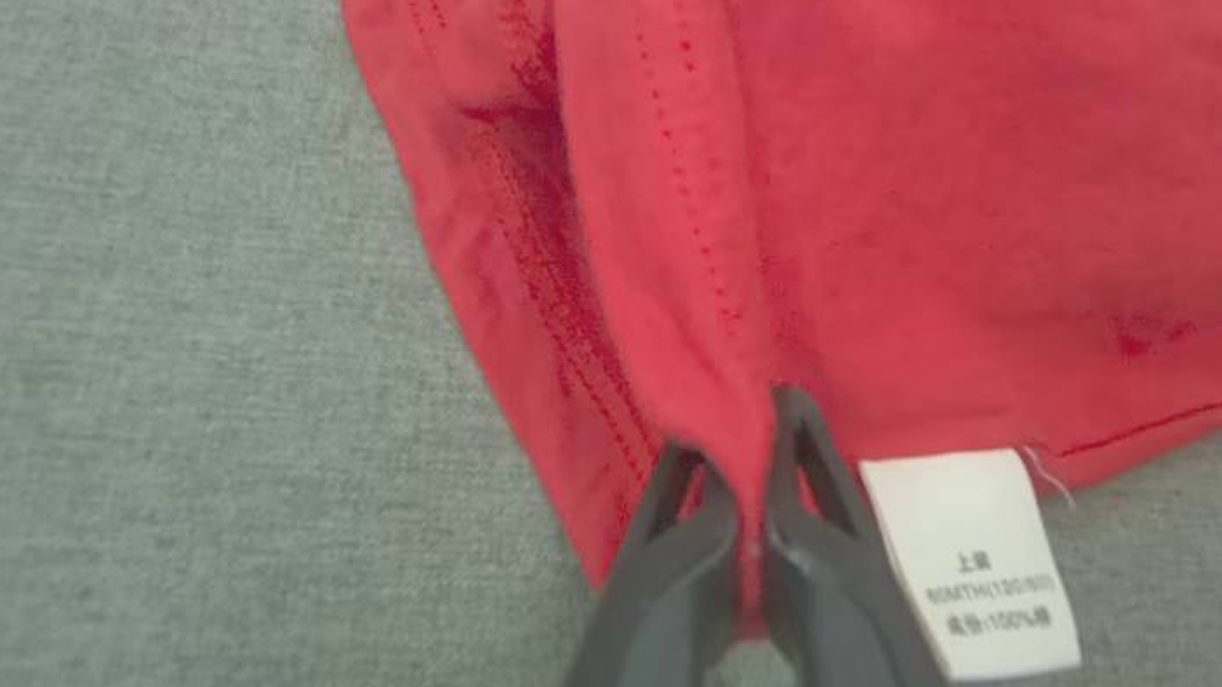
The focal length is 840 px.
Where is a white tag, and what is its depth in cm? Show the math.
Position in the image: (958, 505)
Opposite edges: (939, 456), (1008, 677)
Size in the image = √((1008 - 939)² + (677 - 456)²) = 232 px
True size ≈ 3.4 cm
Distance from the camera = focal length · true size / size in the image = 840 · 3.4 / 232 = 12.3 cm
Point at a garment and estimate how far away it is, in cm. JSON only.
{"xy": [934, 101], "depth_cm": 13.4}
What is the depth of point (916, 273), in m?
0.139
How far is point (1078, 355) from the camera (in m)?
0.152
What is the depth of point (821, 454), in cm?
9.2
